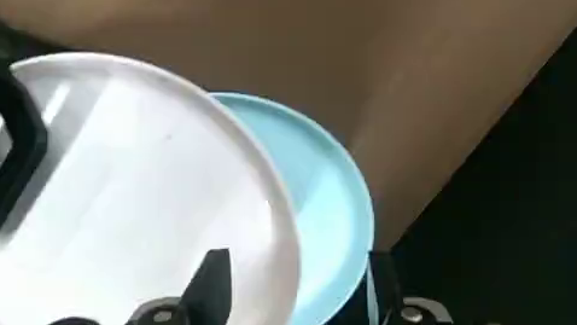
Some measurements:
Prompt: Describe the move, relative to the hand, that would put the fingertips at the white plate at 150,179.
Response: 3.2 inches left, then 0.3 inches up, then 3.3 inches forward.

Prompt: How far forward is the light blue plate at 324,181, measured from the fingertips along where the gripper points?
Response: 5.6 inches.

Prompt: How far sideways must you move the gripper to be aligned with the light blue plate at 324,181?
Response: 0.2 inches right.

